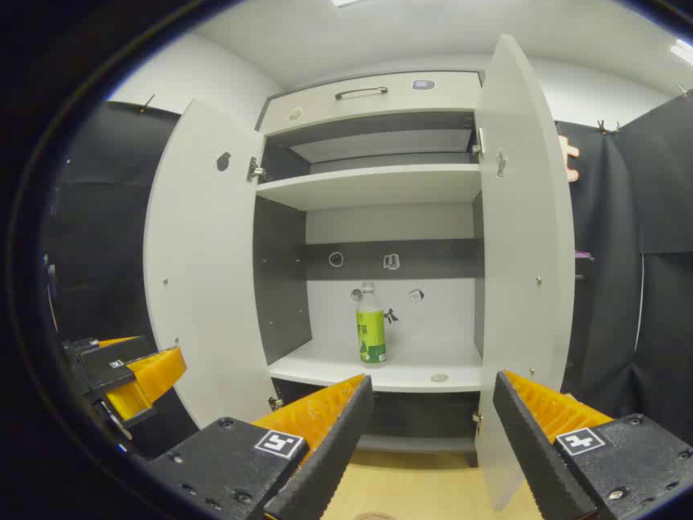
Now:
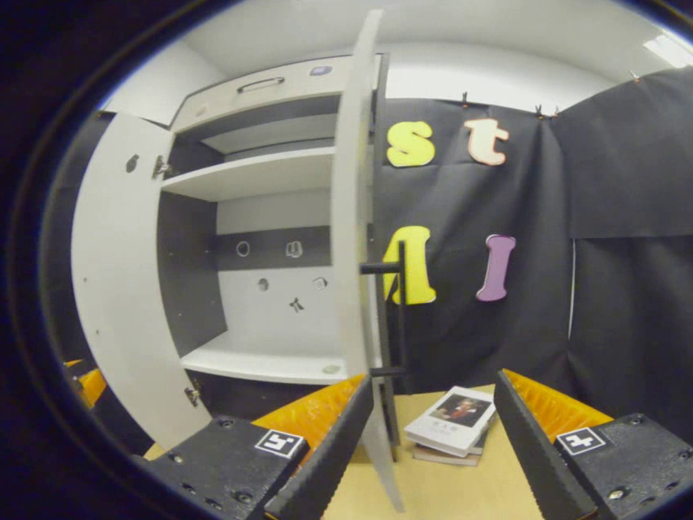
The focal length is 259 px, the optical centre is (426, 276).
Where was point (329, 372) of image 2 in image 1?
[437, 380]
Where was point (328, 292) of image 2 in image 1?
[424, 304]
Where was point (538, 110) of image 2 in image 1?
[601, 125]
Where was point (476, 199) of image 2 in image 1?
hidden
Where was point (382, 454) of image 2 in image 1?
hidden
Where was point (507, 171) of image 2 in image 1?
[580, 187]
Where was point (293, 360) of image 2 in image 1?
[395, 369]
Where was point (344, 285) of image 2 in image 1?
[563, 297]
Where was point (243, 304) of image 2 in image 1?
[332, 314]
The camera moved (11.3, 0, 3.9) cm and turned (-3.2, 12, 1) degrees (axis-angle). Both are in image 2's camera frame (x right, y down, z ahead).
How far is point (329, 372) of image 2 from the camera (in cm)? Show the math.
Match in image 1: (437, 380)
Lens distortion: too large to triangulate
Depth by eye ≈ 45.0 cm
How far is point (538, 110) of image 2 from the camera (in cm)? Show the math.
Match in image 1: (601, 125)
Lens distortion: too large to triangulate
Depth by eye ≈ 87.8 cm
